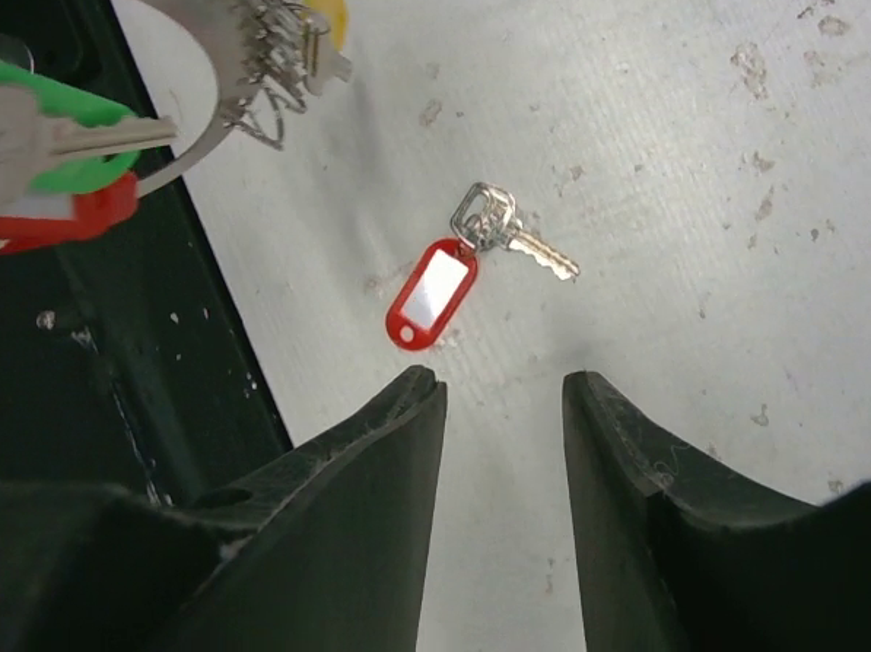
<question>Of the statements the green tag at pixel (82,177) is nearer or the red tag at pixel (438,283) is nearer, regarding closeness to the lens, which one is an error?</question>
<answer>the red tag is nearer</answer>
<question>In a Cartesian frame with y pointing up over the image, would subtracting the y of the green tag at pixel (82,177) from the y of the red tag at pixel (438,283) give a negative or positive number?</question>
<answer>negative</answer>
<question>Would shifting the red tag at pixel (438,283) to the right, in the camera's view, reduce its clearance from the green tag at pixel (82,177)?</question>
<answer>no</answer>
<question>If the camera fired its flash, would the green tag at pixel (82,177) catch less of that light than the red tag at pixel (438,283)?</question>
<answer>no</answer>
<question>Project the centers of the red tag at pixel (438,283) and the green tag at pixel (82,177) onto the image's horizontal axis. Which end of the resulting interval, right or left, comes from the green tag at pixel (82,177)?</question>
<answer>left</answer>
